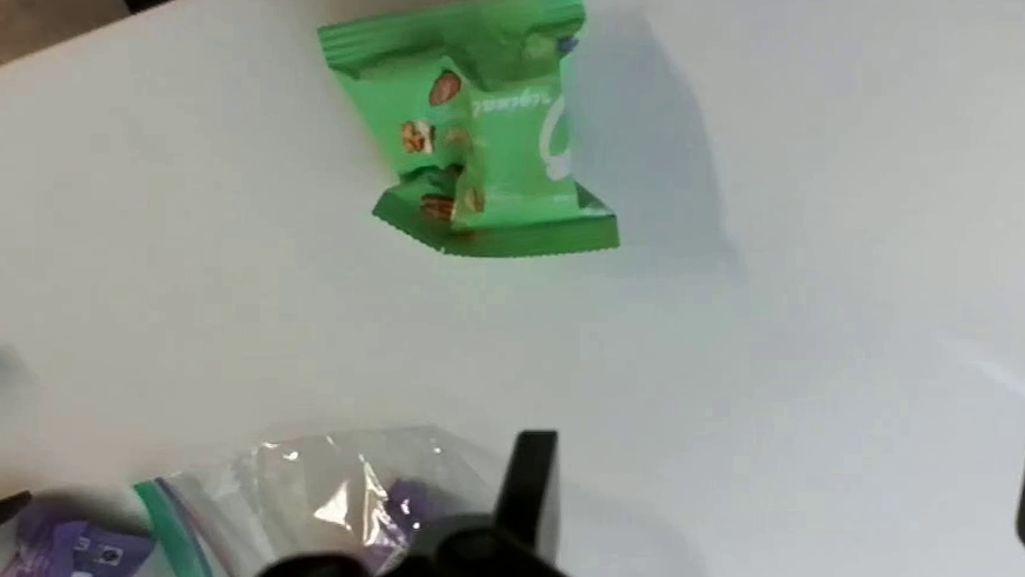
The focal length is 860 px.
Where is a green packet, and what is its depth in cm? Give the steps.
Pixel: (447, 71)
Endpoints: (449, 4), (486, 256)
Span in pixels = √((486 - 449)² + (256 - 4)²) = 255 px
Physical span ≈ 8.5 cm
Depth = focal length × physical span / span in pixels = 860 × 8.5 / 255 = 28.7 cm
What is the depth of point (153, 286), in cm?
32.7
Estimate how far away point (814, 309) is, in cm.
36.9
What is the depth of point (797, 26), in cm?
32.7
